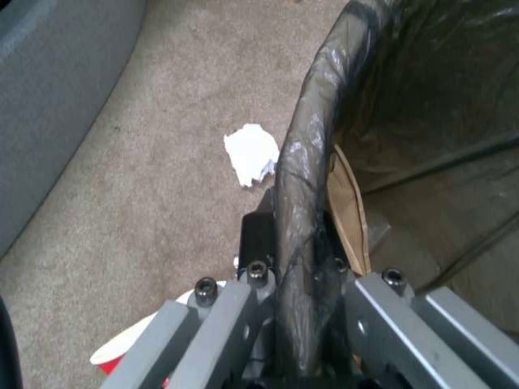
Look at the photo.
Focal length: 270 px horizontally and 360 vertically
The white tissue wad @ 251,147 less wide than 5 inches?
yes
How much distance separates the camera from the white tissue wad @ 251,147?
I'd say 20.1 inches.
